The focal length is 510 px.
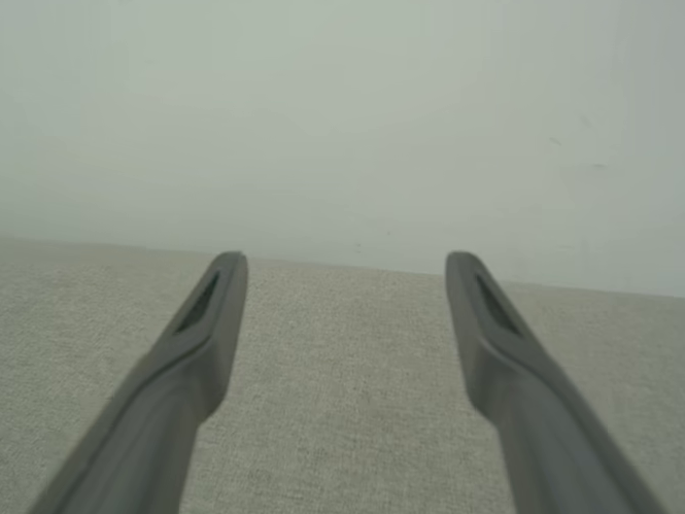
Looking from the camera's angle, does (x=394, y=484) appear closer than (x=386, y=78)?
Yes

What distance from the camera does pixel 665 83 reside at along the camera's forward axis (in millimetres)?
502

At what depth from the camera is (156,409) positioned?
0.074 metres

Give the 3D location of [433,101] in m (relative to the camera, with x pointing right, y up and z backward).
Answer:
(0.101, 0.174, -0.552)

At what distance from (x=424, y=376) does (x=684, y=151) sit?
414 millimetres

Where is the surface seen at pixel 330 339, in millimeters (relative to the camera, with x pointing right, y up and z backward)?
(-9, -60, -370)

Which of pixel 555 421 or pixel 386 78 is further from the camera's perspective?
pixel 386 78

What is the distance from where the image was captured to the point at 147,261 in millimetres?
496

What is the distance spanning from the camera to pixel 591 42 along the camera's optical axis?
19.58 inches

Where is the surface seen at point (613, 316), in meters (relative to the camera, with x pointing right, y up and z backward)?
(0.222, -0.049, -0.410)

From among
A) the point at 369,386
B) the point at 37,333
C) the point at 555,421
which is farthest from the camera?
the point at 37,333

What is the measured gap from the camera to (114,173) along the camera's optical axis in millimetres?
667

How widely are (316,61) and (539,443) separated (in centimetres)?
54.8

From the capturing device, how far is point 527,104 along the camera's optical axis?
53.5cm

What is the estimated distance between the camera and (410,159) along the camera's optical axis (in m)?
0.585

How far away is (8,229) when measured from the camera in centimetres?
74.3

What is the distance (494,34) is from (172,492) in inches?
21.42

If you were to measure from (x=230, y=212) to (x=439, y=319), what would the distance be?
362mm

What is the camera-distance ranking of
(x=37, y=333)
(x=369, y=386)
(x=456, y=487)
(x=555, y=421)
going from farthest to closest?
(x=37, y=333) > (x=369, y=386) > (x=456, y=487) > (x=555, y=421)

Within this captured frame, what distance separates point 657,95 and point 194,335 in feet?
1.899

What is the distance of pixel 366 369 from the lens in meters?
0.340

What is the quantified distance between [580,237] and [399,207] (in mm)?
216

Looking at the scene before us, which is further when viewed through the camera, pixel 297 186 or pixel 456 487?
pixel 297 186
